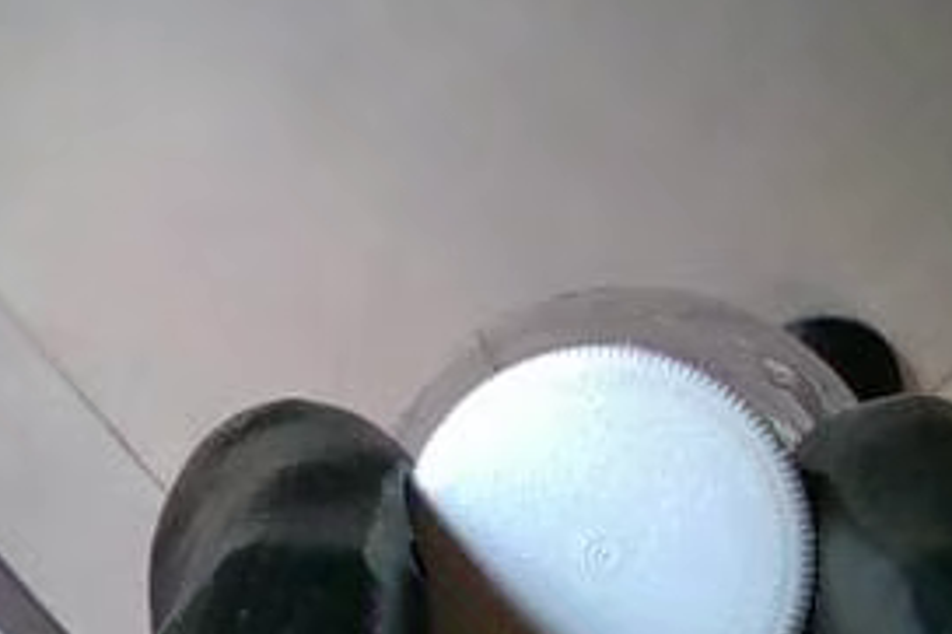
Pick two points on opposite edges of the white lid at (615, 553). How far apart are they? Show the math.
Actual size ~ 2.4 cm
Edge pixels: (427, 577), (809, 530)
Apparent size = sqrt((809 - 427)**2 + (577 - 530)**2) = 385 px
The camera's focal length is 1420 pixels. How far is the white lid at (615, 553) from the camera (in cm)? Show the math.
Distance = focal length * actual size / apparent size = 1420 * 2.4 / 385 = 8.9 cm
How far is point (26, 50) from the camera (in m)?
0.679
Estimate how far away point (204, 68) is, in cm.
66.6
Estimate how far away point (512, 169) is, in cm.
64.9
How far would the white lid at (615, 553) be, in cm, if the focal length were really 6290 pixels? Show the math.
Distance = focal length * actual size / apparent size = 6290 * 2.4 / 385 = 39.2 cm
